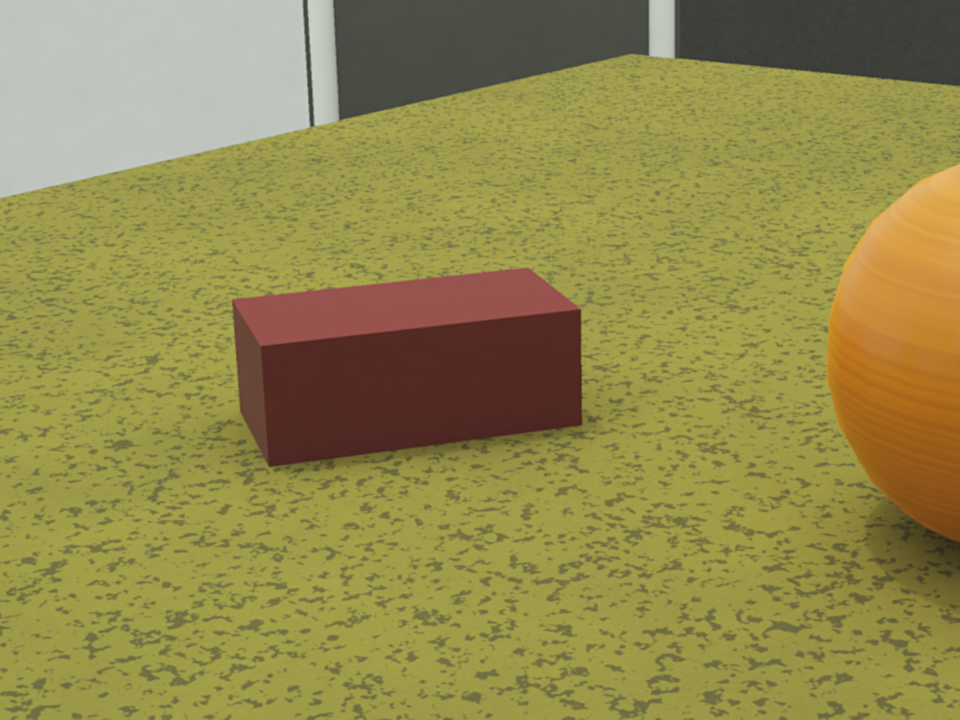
Q1. Any idea how far the block at [406, 364] is from pixel [371, 497] (m)?
A1. 0.030 m

Q2. Any idea how far pixel [442, 299] is from pixel [19, 172] (m)?
A2. 3.359 m

Q3. Any idea how far pixel [596, 341] is from pixel [377, 311] (m)?
A3. 0.074 m

